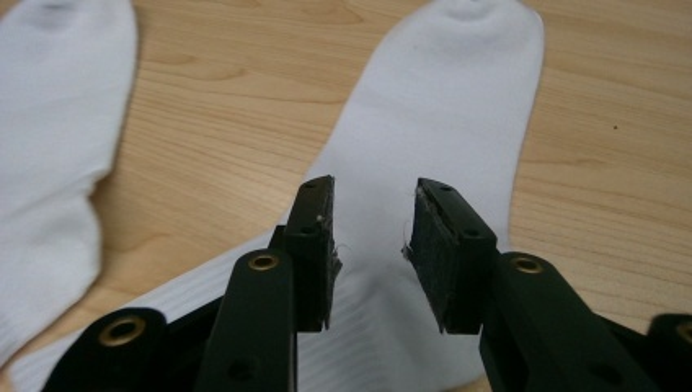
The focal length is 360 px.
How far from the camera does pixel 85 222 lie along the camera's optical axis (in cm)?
13.6

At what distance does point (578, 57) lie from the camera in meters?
0.185

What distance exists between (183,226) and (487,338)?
12.2cm

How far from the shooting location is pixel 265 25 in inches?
8.29

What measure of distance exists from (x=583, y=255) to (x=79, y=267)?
0.620 feet

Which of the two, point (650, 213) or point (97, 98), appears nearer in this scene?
point (650, 213)

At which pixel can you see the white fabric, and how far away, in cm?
(441, 105), 17.3 cm

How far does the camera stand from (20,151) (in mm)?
166

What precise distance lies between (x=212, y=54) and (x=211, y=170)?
8.1 centimetres

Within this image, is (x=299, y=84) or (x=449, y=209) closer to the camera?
(x=449, y=209)

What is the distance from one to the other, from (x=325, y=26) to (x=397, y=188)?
0.383 feet

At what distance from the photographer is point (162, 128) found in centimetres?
17.3

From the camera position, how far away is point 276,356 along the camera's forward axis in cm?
4.9

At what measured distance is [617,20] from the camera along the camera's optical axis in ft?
0.655

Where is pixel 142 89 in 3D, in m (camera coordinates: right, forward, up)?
(-0.108, 0.188, 0.057)

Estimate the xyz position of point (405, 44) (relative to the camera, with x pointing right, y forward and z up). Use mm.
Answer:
(33, 196, 84)

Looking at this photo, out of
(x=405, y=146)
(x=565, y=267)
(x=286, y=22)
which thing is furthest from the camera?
(x=286, y=22)

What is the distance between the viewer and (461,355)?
0.383ft
